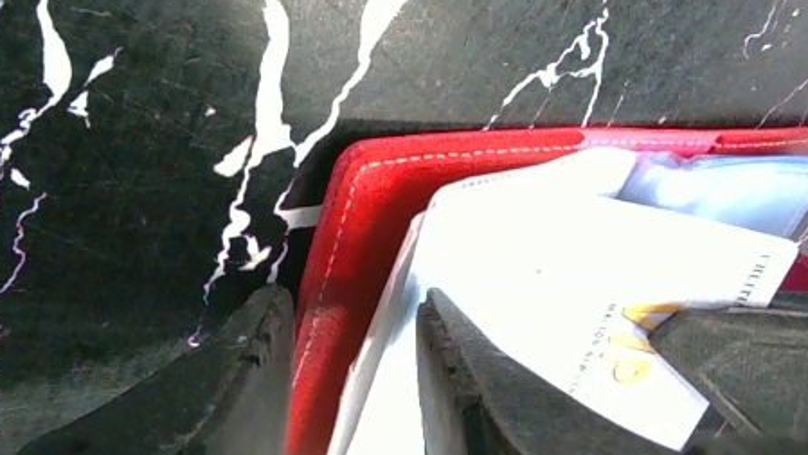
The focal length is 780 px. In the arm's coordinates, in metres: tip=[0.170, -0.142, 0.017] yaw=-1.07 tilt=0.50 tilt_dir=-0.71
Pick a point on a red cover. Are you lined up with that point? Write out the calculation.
Red cover: at (395, 173)
Where the gripper would land: (346, 287)
Gap right in the picture ≈ 0.011 m
Gap up in the picture ≈ 0.024 m
Picture right, in the arm's axes = (cos(yaw), sin(yaw)) = (cos(-1.07), sin(-1.07)) = (0.480, -0.877)
Picture up, in the arm's axes = (-sin(yaw), cos(yaw)) = (0.877, 0.480)
Move = gap right × picture right + gap up × picture up = 0.011 × (0.480, -0.877) + 0.024 × (0.877, 0.480) = (0.026, 0.002) m
Goal = tip + move = (0.170, -0.142) + (0.026, 0.002) = (0.196, -0.140) m
Length of the move = √(0.026² + 0.002²) = 0.026 m
Lined up (within 0.02 m)? 0.026 ≥ 0.02, so no
